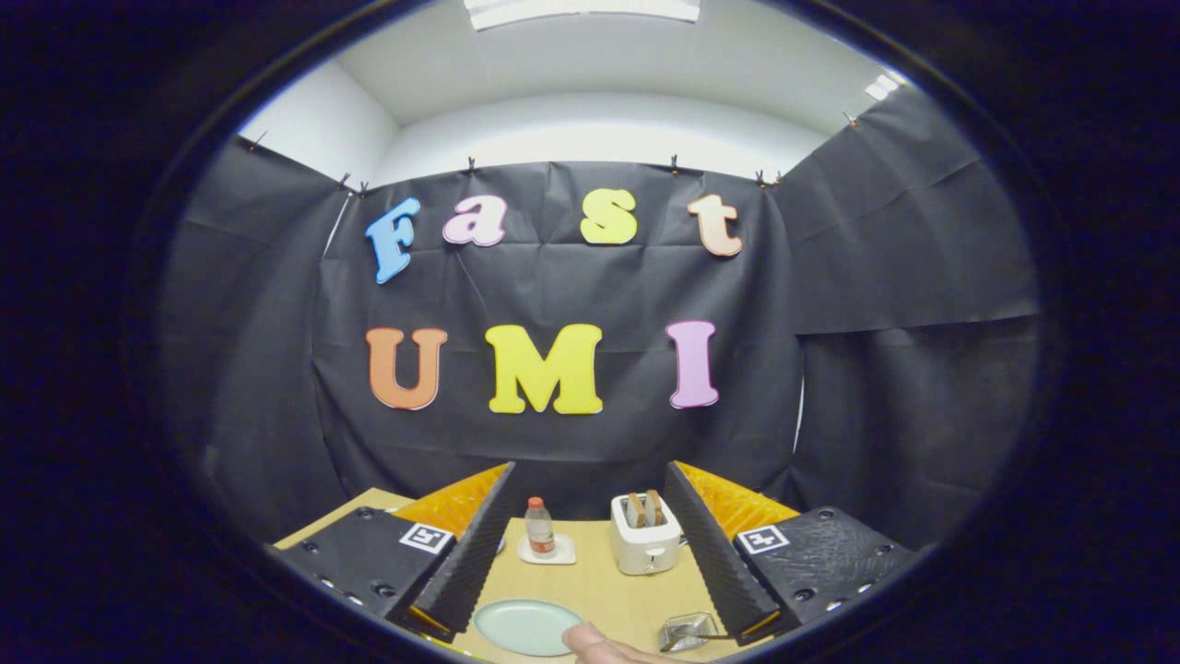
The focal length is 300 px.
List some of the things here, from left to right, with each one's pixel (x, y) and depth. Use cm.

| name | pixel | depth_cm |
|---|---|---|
| orange letter | [383, 343] | 81.8 |
| blue letter | [395, 228] | 89.8 |
| pink letter | [480, 219] | 91.7 |
| black curtain | [505, 244] | 90.6 |
| bottle with red cap | [538, 522] | 49.0 |
| yellow letter | [569, 362] | 86.2 |
| yellow letter | [608, 220] | 94.6 |
| bread slice | [635, 513] | 50.6 |
| white toaster | [651, 550] | 41.1 |
| bread slice | [653, 504] | 51.8 |
| pink letter | [690, 338] | 88.4 |
| orange letter | [712, 214] | 96.7 |

